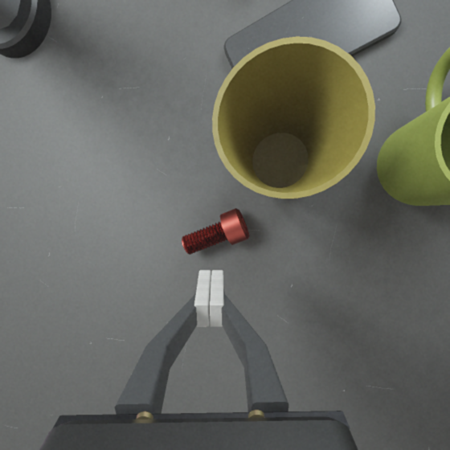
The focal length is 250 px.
Query: Along the tool's pointing axis, how far past the tip is the cup at 293,117 in centimetres? A rough figure will do.
Result: 8 cm
Query: Is the target, the point at 187,104, left or right of where the fingers are?
Result: Left
Query: How far do I need to slide sideways to line up with the mug at 419,149 in centimetres? A rough figure will do.
Result: Right: 13 cm
Query: Quick check: the phone at 320,22 or the bolt at 218,232, which is closer to the claw?
Result: The bolt
Query: Horizontal and vertical move so the jaws point at the cup at 293,117 in centimetres? A rough figure will do.
Result: Right: 7 cm; up: 10 cm
Query: How far must the arm move sideways so the gripper is aligned with the point at 329,266 in centimetres? A rough figure will do.
Result: Right: 11 cm
Query: Side offset from my fingertips to the point at 52,238 in centimetres? A rough figure will do.
Result: Left: 19 cm
Query: Tell me how much farther the gripper must advance to line up with the mug at 419,149. Measure in centimetres. A rough figure will do.
Result: 3 cm
